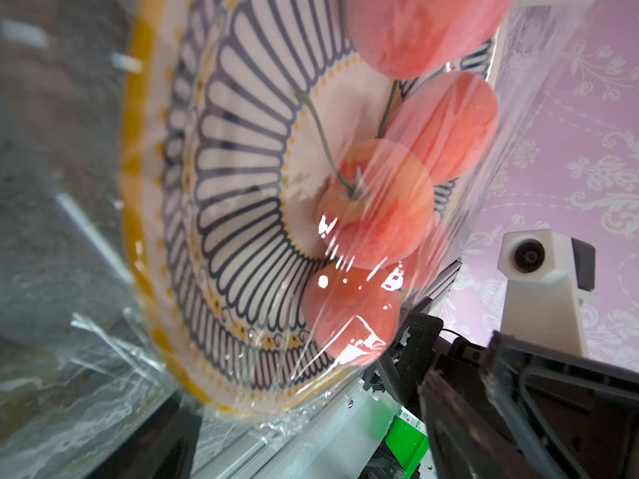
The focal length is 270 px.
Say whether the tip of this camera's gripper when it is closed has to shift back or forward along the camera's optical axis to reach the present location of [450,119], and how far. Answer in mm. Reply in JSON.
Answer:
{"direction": "forward", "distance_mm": 24}

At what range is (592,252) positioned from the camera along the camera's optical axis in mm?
178

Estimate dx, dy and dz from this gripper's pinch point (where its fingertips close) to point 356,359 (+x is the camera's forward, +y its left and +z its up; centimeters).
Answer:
(3.4, -2.0, -0.5)

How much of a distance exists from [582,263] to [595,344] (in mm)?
534

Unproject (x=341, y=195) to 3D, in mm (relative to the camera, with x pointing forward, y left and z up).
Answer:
(114, -9, 18)

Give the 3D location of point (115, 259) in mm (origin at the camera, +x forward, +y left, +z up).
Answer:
(77, 60, -5)

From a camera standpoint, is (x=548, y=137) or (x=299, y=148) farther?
(x=548, y=137)

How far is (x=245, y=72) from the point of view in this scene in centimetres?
7.4

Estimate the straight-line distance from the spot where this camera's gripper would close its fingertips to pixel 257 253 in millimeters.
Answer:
50

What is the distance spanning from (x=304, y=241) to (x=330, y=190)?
2.4 cm

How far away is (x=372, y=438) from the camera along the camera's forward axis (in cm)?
65.3

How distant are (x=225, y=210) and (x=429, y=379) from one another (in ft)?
0.283

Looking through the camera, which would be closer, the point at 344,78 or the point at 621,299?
the point at 344,78

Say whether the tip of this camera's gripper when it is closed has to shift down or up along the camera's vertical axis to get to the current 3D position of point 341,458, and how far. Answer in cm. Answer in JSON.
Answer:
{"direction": "down", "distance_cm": 29.4}

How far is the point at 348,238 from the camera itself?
0.114 m

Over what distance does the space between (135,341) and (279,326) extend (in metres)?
0.056

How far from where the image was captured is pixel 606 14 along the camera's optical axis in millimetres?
452

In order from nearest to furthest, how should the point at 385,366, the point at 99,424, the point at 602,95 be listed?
the point at 99,424
the point at 385,366
the point at 602,95

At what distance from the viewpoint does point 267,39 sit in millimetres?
75

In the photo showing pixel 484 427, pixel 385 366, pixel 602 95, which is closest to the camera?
pixel 484 427

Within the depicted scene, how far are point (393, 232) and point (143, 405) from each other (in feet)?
0.387

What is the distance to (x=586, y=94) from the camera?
0.480 meters

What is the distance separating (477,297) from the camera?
0.641 m

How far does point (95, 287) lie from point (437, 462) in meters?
0.115

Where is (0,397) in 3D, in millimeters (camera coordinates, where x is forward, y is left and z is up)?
(70, 84, -39)

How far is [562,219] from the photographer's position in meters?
0.527
